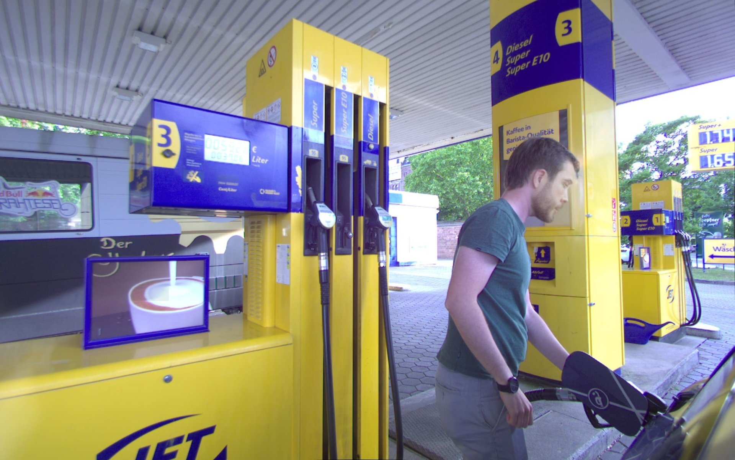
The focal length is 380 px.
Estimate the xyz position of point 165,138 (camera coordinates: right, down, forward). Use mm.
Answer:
(-693, -293, 1334)

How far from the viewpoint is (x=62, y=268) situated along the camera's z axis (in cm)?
415

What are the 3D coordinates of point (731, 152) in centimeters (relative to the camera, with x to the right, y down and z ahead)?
(1557, -296, 1605)

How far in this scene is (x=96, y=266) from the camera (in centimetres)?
437

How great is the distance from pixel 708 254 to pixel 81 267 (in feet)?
80.7

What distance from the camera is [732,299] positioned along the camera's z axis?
35.0 ft

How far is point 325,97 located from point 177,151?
57 centimetres

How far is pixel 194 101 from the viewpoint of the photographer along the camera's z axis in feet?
3.93

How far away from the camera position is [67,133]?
4378mm

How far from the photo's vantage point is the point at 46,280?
4100 millimetres

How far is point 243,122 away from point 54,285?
13.7 ft

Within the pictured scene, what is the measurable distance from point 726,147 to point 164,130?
2208 cm

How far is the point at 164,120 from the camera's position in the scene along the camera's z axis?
4.39ft

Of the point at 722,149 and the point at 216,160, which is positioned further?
the point at 722,149

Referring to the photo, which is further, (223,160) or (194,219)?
(194,219)

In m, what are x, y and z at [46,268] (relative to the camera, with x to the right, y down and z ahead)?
(-3.41, 0.44, 4.10)

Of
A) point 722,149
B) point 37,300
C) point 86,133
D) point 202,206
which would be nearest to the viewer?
point 202,206

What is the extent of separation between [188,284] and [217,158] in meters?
3.94

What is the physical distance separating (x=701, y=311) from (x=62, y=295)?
1167 cm

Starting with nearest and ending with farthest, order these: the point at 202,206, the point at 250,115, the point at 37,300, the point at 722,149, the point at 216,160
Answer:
the point at 216,160 → the point at 202,206 → the point at 250,115 → the point at 37,300 → the point at 722,149

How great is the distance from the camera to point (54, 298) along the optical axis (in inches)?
162

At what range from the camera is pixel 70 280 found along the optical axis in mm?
4202
